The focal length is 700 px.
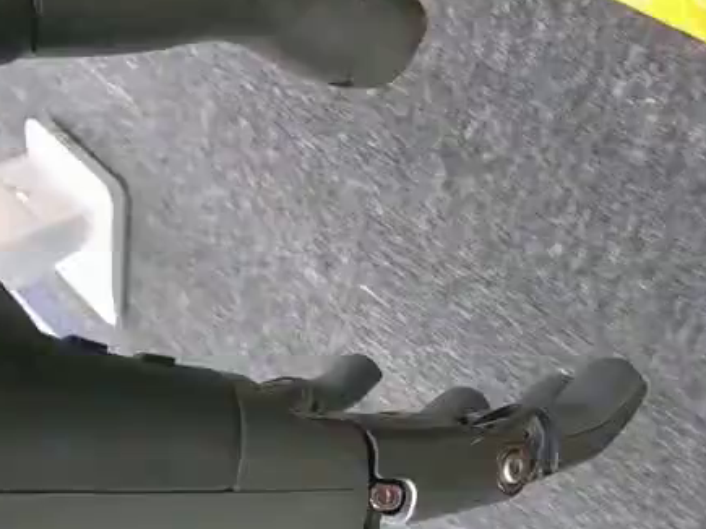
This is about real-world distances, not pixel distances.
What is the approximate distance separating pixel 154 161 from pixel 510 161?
63.3cm

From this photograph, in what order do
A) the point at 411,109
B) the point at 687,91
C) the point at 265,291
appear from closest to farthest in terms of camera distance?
the point at 687,91 → the point at 411,109 → the point at 265,291

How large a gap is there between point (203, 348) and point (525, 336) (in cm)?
65.1

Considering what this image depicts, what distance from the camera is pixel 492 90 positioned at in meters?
0.665

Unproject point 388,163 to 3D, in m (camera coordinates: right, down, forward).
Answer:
(0.042, -0.111, 0.786)

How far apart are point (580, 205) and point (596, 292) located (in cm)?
8.6

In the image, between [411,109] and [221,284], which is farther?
[221,284]

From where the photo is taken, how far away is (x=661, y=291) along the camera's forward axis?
1.975 ft

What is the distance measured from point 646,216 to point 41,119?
1081 millimetres

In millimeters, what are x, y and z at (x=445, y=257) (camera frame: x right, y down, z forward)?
(103, -8, 770)

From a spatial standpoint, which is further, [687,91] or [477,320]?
[477,320]

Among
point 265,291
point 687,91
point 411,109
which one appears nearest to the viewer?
point 687,91

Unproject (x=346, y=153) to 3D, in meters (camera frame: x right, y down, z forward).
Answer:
(-0.005, -0.127, 0.827)

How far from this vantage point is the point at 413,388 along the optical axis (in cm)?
87.7

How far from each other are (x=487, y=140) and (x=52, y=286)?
44.19 inches

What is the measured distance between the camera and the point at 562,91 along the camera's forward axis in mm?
615

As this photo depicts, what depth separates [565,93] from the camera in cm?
61.3

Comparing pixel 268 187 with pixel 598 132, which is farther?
pixel 268 187

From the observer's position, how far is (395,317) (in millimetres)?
856

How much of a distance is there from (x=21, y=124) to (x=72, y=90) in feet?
0.780

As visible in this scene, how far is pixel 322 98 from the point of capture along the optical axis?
2.712ft

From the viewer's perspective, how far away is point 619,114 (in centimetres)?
58.4

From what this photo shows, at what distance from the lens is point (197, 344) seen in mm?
1223
